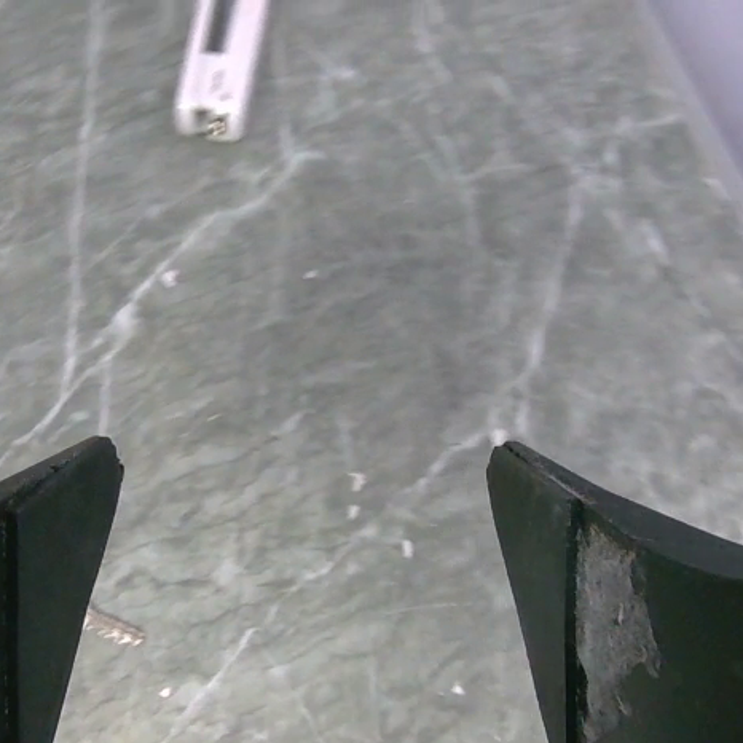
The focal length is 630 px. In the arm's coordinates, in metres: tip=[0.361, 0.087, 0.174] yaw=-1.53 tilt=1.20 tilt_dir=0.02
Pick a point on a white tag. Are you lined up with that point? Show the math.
White tag: at (225, 39)
Spot straight below the gripper: (305, 516)
Error right in the picture ≈ -0.049 m
Error up in the picture ≈ 0.264 m
Picture right, in the arm's axes = (cos(yaw), sin(yaw)) = (cos(-1.53), sin(-1.53)) = (0.041, -0.999)
Picture up, in the arm's axes = (-sin(yaw), cos(yaw)) = (0.999, 0.041)
Move = error right × picture right + error up × picture up = -0.049 × (0.041, -0.999) + 0.264 × (0.999, 0.041) = (0.262, 0.060) m
New position = tip + move = (0.361, 0.087) + (0.262, 0.060) = (0.623, 0.147) m
Length of the move = √(0.262² + 0.060²) = 0.269 m
Lined up (within 0.02 m)? 0.269 ≥ 0.02, so no
